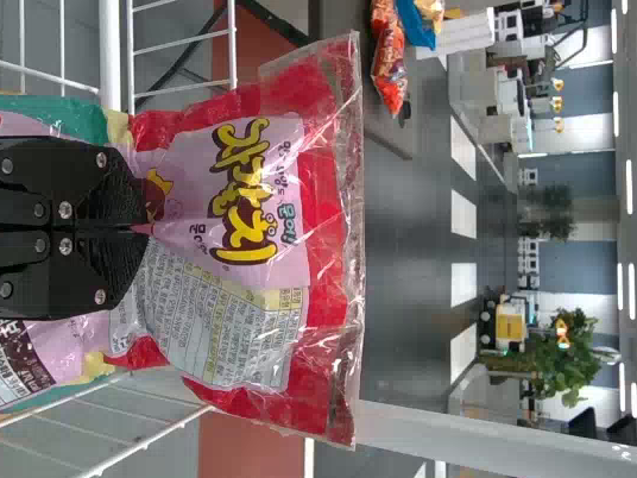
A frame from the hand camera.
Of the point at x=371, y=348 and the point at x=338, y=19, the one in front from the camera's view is the point at x=338, y=19.
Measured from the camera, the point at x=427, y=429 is 8.2 inches away.
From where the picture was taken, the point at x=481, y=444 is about 7.8 inches away.
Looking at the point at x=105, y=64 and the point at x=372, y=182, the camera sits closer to the point at x=105, y=64.
